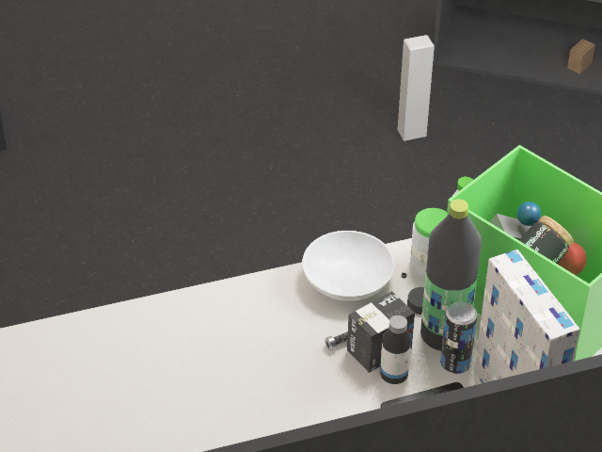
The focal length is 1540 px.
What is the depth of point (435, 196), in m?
4.037
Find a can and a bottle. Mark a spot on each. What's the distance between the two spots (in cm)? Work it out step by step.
Can: at (458, 337), depth ≈ 260.4 cm
Bottle: at (450, 270), depth ≈ 257.2 cm
Gap in the image plane ≈ 11.5 cm
Depth gap = 260.4 - 257.2 = 3.2 cm
Distance = √(gap in the image plane² + depth gap²) = √(11.5² + 3.2²) = 11.9 cm
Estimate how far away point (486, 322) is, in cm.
256.6
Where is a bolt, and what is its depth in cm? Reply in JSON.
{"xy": [335, 341], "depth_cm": 270.2}
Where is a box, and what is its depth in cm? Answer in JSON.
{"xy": [520, 322], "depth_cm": 244.3}
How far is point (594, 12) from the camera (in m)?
4.512
